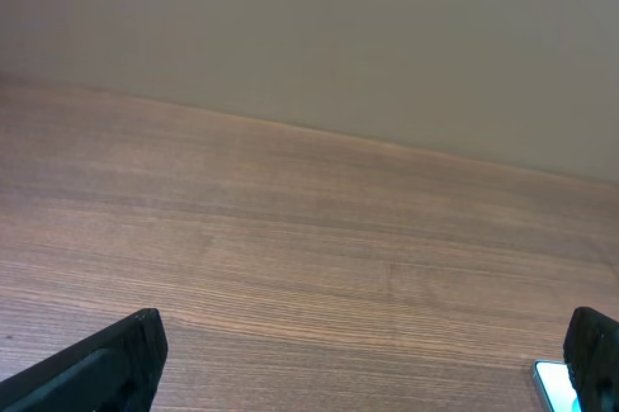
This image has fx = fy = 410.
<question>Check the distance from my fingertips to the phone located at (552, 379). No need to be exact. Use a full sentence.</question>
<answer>The gap from the gripper tips to the phone located at (552, 379) is around 27 cm.</answer>
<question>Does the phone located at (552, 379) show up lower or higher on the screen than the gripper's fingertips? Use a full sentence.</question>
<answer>The phone located at (552, 379) is lower in the picture.</answer>
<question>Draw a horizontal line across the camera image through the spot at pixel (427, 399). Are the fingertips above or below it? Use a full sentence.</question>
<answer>The fingertips appear above the spot at pixel (427, 399) in the camera image.</answer>
